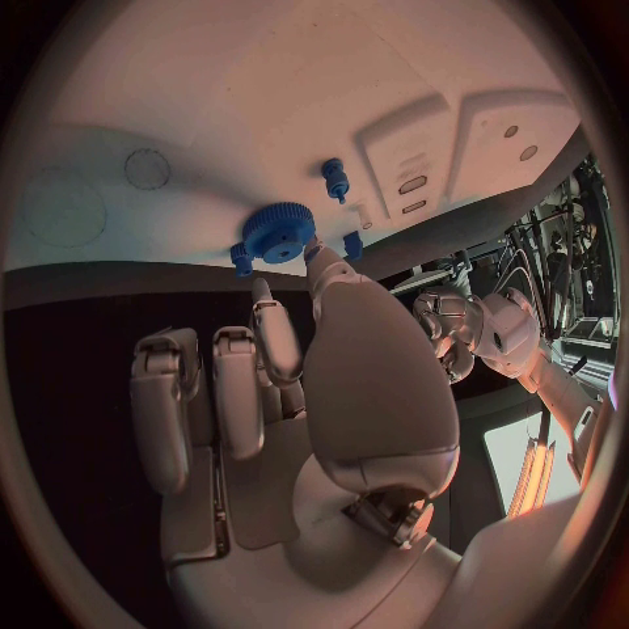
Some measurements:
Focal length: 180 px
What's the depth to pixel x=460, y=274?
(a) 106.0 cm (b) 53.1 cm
a
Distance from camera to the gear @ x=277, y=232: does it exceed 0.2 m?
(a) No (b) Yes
a
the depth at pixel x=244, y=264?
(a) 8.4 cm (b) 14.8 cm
b
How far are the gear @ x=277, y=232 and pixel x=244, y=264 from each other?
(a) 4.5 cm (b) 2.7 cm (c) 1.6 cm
a
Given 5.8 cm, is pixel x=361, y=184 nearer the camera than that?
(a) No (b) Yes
a
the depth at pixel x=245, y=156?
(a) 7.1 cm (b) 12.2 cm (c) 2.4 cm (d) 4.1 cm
a
